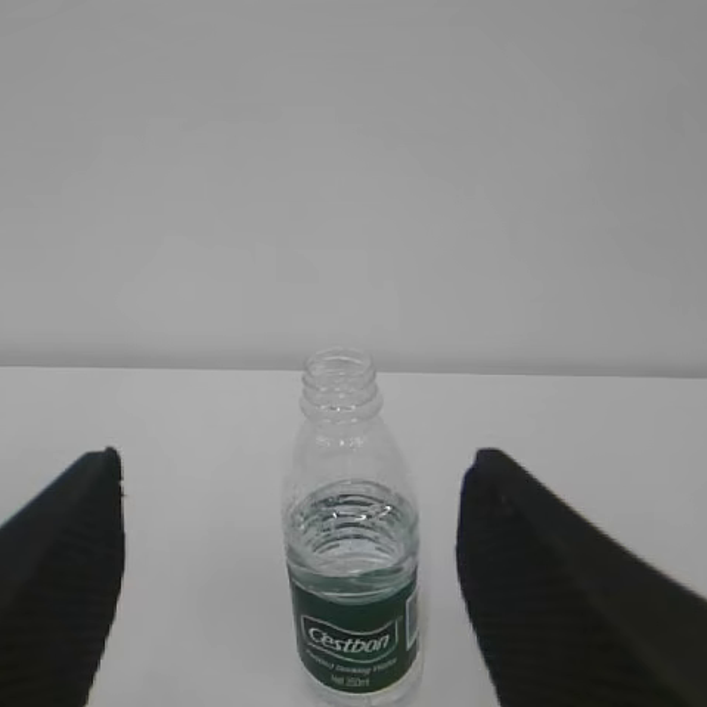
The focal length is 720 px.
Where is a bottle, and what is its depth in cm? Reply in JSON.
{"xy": [350, 507], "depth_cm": 29.0}
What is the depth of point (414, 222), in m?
0.549
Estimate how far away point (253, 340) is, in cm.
63.3
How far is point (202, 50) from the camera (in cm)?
51.0
